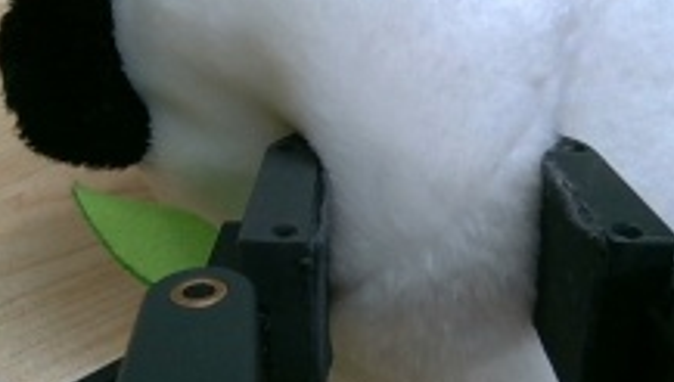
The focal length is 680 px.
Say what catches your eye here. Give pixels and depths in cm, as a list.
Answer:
- bright green leaf [141,231]: 14.2 cm

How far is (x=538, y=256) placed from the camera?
0.325 feet

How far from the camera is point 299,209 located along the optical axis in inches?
3.29

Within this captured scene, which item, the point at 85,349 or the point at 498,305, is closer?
the point at 498,305

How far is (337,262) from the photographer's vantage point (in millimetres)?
101

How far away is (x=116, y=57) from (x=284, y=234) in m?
0.055

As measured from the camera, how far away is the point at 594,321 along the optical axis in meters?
0.077

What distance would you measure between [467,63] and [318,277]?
0.112 ft

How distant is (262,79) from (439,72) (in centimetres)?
2.6

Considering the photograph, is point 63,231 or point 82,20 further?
point 63,231

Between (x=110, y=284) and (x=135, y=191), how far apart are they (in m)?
0.025

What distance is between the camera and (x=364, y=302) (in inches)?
4.03

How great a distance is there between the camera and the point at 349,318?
0.104 metres

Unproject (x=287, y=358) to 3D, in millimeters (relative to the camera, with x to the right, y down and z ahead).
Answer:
(-6, 20, 82)

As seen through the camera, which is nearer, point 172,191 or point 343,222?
point 343,222

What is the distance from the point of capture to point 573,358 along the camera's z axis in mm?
84

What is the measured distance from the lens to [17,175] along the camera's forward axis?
160mm

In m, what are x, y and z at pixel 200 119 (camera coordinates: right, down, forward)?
(-0.023, -0.012, 0.116)
